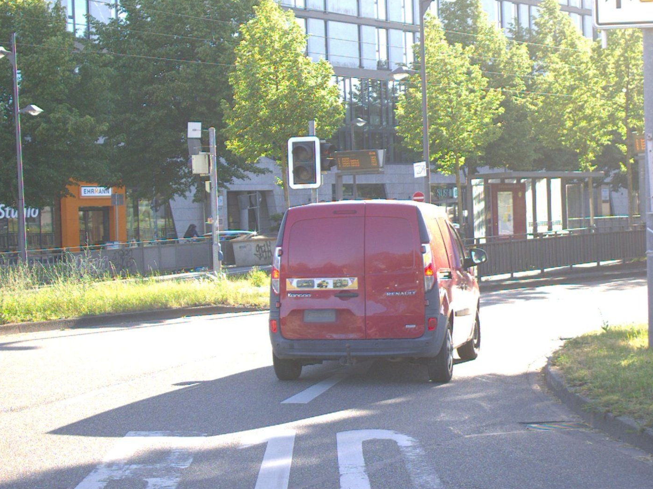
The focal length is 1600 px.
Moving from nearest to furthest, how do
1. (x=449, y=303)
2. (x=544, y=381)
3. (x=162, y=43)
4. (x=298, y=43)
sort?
(x=449, y=303) → (x=544, y=381) → (x=298, y=43) → (x=162, y=43)

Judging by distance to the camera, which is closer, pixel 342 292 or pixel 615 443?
pixel 615 443

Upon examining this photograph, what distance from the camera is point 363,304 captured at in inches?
581

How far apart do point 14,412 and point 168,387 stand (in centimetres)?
209

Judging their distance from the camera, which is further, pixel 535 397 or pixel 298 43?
pixel 298 43

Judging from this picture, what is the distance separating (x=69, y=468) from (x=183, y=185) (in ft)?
187

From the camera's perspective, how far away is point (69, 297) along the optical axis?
965 inches

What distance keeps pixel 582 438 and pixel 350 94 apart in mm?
37528

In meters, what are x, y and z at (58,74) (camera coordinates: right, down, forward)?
(-9.14, -5.75, 54.37)

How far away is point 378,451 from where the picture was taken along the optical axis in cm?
1111

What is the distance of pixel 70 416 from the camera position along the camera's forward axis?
43.1 feet

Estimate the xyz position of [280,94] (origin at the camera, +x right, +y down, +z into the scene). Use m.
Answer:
(-1.39, -4.47, 47.71)

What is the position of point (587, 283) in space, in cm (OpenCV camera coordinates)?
(579, 86, 3537)

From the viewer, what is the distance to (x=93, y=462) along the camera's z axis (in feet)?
34.7

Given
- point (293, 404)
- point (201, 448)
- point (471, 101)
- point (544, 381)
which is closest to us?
point (201, 448)

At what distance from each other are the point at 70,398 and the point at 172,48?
4729 centimetres

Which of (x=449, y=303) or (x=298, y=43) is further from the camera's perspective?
(x=298, y=43)

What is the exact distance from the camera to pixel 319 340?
48.6ft

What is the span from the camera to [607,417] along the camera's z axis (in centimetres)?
1193

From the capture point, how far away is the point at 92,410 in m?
13.6

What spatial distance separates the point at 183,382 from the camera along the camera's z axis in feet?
52.1

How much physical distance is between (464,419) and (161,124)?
162 feet

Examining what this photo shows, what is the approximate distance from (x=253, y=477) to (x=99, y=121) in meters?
45.1
